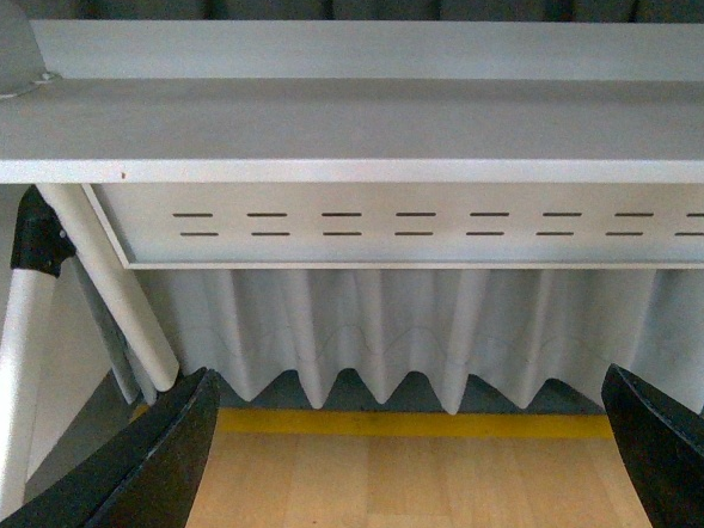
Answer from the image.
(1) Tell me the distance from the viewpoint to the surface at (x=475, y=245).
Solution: 56.4 cm, roughly.
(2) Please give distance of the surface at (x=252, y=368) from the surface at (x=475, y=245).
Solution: Estimated: 39.7 cm.
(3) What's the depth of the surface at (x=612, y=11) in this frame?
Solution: Approximately 50.7 cm.
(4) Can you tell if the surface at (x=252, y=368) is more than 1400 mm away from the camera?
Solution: no
